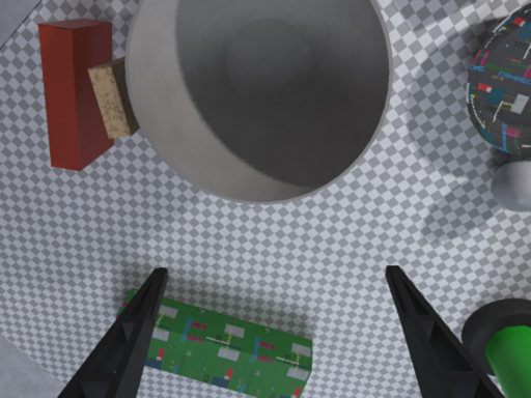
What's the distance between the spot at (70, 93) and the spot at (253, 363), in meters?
0.303
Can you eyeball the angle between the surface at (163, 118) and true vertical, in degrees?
20
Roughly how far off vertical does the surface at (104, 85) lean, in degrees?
90
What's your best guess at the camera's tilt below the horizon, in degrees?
64
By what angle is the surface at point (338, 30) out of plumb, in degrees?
34
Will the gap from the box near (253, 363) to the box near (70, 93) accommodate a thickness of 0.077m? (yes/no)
Yes.
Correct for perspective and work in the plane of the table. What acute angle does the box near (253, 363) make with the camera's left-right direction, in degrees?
16
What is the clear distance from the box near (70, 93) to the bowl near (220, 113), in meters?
0.049
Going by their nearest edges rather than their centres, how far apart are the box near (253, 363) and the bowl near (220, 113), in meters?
0.187
